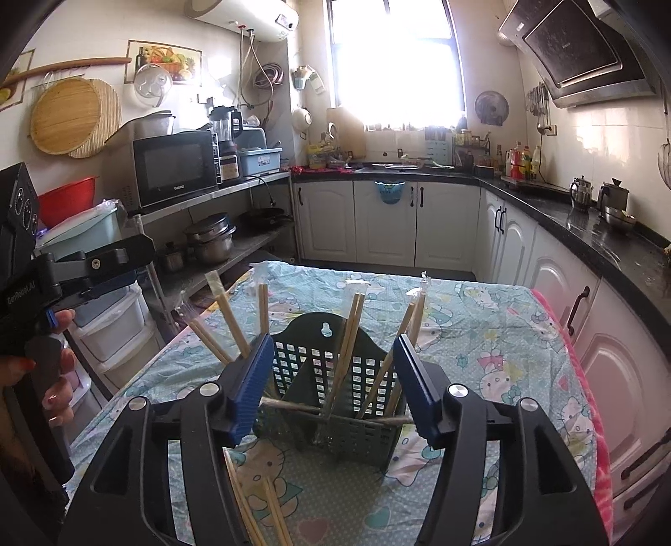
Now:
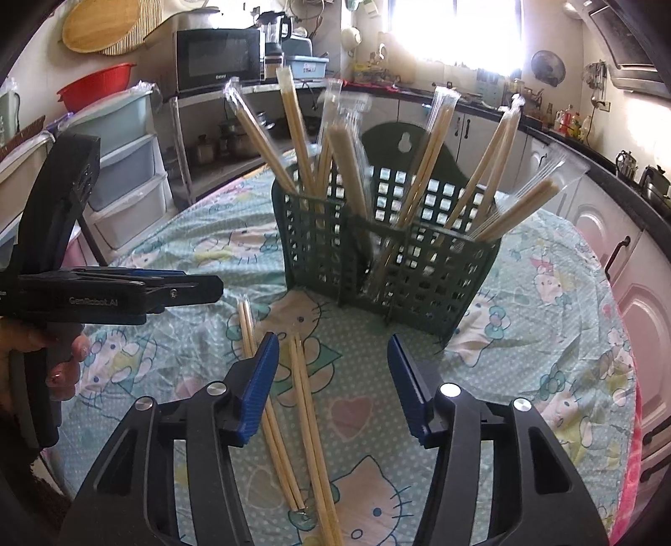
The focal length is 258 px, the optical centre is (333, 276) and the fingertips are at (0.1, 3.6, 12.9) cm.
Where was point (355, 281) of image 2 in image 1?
[304, 438]
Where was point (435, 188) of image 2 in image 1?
[359, 361]
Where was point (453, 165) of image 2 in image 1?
[370, 342]
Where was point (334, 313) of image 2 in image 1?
[295, 458]
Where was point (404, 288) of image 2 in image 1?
[343, 439]
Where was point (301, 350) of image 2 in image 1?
[272, 488]
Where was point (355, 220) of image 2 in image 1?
[290, 411]
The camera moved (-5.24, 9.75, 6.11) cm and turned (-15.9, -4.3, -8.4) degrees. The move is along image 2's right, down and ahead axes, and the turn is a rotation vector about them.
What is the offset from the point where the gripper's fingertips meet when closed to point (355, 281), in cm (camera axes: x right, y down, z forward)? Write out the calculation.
Same point in image 1: (304, 438)
Lens distortion: too large to triangulate
Depth by eye ~ 22.6 cm
Right of the camera = (x - centre x) * depth / focal length = (355 - 333) * 22.6 / 258 = 1.9 cm
Down from the camera = (y - centre y) * depth / focal length = (281 - 276) * 22.6 / 258 = 0.4 cm
Offset = (right, down, depth) - fingertips = (1.9, 0.4, 22.6) - (0.1, 3.6, 12.9) = (1.8, -3.2, 9.7) cm
Between the fingers? no
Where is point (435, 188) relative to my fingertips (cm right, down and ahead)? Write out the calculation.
Same point in image 1: (359, 361)
Lens distortion: too large to triangulate
Depth by eye ~ 20.9 cm
Right of the camera ~ 9.2 cm
Down from the camera ~ -7.9 cm
Offset = (right, down, depth) - fingertips = (9.2, -7.9, 20.9) - (0.1, 3.6, 12.9) = (9.1, -11.5, 8.0) cm
Between the fingers? no
